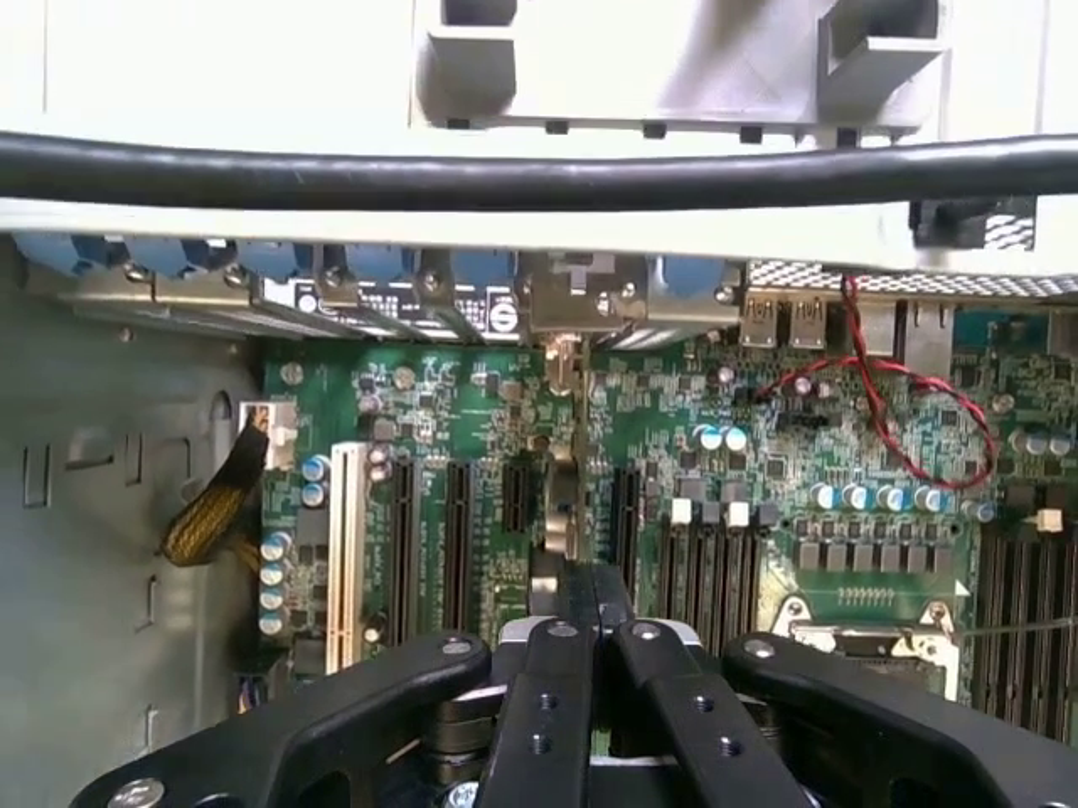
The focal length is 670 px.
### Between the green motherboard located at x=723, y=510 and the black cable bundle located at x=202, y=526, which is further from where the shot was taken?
the green motherboard

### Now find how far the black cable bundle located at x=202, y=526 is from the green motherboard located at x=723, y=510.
roughly 170 mm

